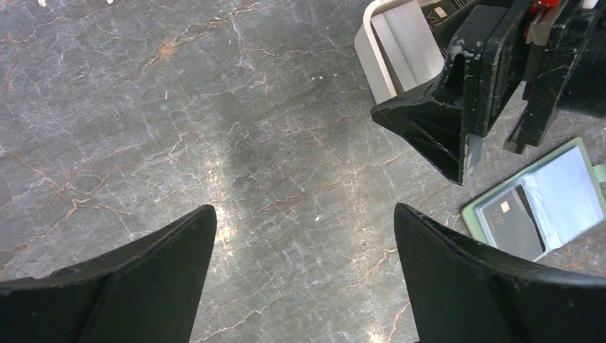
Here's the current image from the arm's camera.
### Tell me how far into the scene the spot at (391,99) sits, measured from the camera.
around 0.195 m

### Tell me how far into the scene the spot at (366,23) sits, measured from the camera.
around 0.228 m

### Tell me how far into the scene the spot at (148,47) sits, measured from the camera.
around 0.257 m

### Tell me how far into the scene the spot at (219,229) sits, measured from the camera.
around 0.285 m

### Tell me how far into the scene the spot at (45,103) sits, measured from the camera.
around 0.250 m

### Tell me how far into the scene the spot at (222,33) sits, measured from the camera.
around 0.265 m

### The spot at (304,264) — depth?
around 0.303 m

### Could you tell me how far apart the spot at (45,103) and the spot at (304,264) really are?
around 0.263 m

